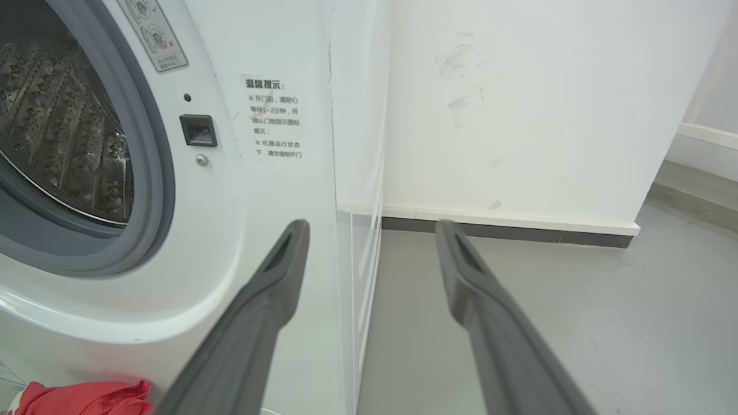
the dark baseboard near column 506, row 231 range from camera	90.9 cm
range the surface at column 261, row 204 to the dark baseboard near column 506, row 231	82.7 cm
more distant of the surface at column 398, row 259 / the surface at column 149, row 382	The surface at column 398, row 259
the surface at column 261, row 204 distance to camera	22.9 cm
